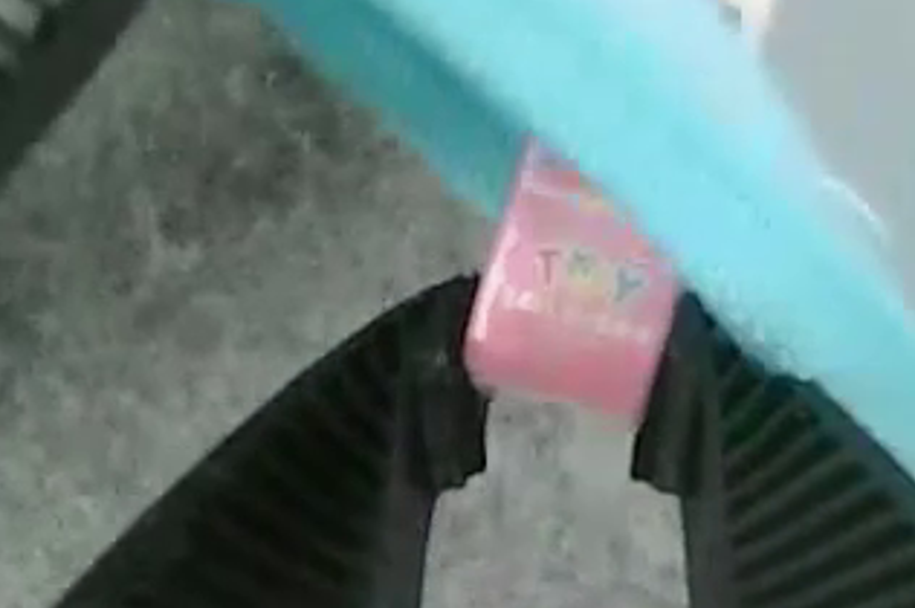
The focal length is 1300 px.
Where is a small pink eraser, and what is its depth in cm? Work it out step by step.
Position in the image: (577, 296)
Endpoints: (489, 260), (673, 314)
Apparent span = √((673 - 489)² + (314 - 260)²) = 192 px
Real span ≈ 1.7 cm
Distance = focal length × real span / apparent span = 1300 × 1.7 / 192 = 11.5 cm
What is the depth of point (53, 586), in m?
0.23
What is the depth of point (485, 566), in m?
0.24
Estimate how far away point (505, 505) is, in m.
0.23
